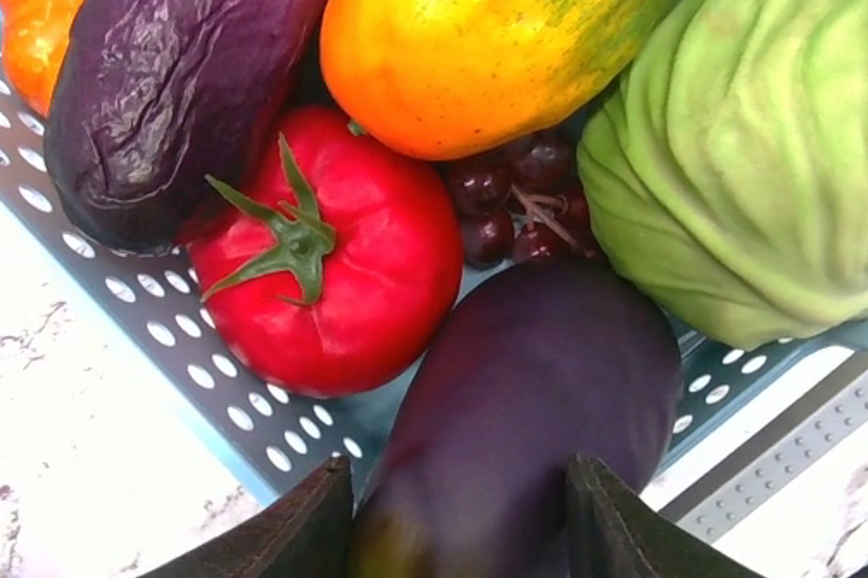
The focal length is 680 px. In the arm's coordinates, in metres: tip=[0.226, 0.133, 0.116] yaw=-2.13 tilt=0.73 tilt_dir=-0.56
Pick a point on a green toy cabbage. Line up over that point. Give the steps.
Green toy cabbage: pixel (780, 152)
Where the gripper would land: (470, 478)
Gap right in the picture ≈ 0.069 m
Gap up in the picture ≈ 0.069 m
Picture right, in the arm's axes = (cos(yaw), sin(yaw)) = (cos(-2.13), sin(-2.13)) = (-0.531, -0.848)
Picture up, in the arm's axes = (-sin(yaw), cos(yaw)) = (0.848, -0.531)
Move = gap right × picture right + gap up × picture up = 0.069 × (-0.531, -0.848) + 0.069 × (0.848, -0.531) = (0.022, -0.095) m
New position = tip + move = (0.226, 0.133) + (0.022, -0.095) = (0.248, 0.038) m
Length of the move = √(0.022² + (-0.095)²) = 0.098 m
Lined up before the move (within 0.02 m)? 0.098 ≥ 0.02, so no
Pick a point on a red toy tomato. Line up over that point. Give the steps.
Red toy tomato: pixel (328, 276)
Where the gripper would land: (470, 478)
Gap right in the picture ≈ -0.038 m
Gap up in the picture ≈ 0.045 m
Picture right, in the arm's axes = (cos(yaw), sin(yaw)) = (cos(-2.13), sin(-2.13)) = (-0.531, -0.848)
Picture up, in the arm's axes = (-sin(yaw), cos(yaw)) = (0.848, -0.531)
Move = gap right × picture right + gap up × picture up = -0.038 × (-0.531, -0.848) + 0.045 × (0.848, -0.531) = (0.058, 0.008) m
New position = tip + move = (0.226, 0.133) + (0.058, 0.008) = (0.284, 0.141) m
Length of the move = √(0.058² + 0.008²) = 0.059 m
Lined up before the move (within 0.02 m)? 0.059 ≥ 0.02, so no
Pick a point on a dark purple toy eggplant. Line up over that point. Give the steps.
Dark purple toy eggplant: pixel (551, 366)
Where the gripper would land: (470, 478)
Gap right in the picture ≈ 0.019 m
Gap up in the picture ≈ 0.022 m
Picture right, in the arm's axes = (cos(yaw), sin(yaw)) = (cos(-2.13), sin(-2.13)) = (-0.531, -0.848)
Picture up, in the arm's axes = (-sin(yaw), cos(yaw)) = (0.848, -0.531)
Move = gap right × picture right + gap up × picture up = 0.019 × (-0.531, -0.848) + 0.022 × (0.848, -0.531) = (0.009, -0.028) m
New position = tip + move = (0.226, 0.133) + (0.009, -0.028) = (0.235, 0.105) m
Length of the move = √(0.009² + (-0.028)²) = 0.029 m
Lined up before the move (within 0.02 m)? 0.029 ≥ 0.02, so no
